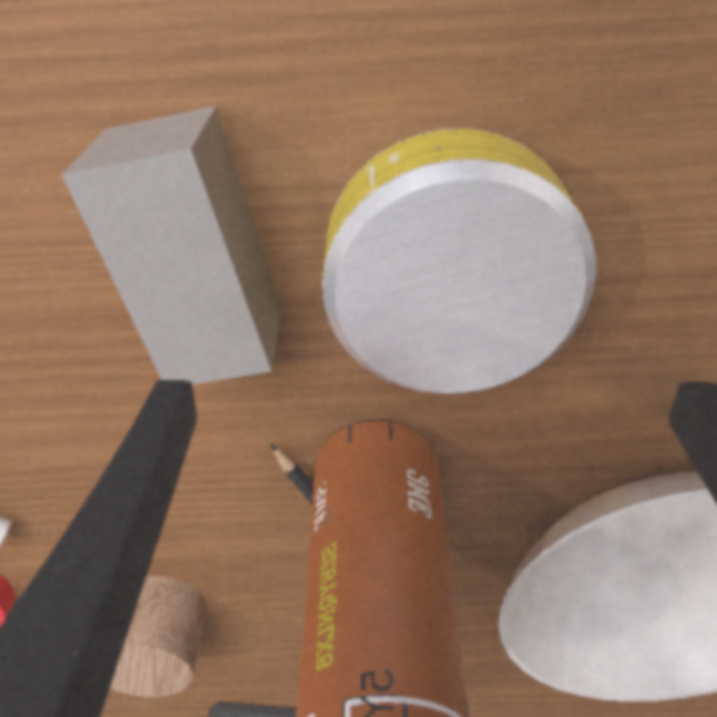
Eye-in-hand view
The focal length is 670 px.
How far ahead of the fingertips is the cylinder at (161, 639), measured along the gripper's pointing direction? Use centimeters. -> approx. 8.6 centimeters
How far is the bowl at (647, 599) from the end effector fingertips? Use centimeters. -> approx. 28.5 centimeters
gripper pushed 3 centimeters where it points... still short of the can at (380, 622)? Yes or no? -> no
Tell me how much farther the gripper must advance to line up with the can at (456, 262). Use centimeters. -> approx. 7.3 centimeters
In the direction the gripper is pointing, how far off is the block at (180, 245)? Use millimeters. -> approx. 70 millimeters
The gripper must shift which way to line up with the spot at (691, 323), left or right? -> right
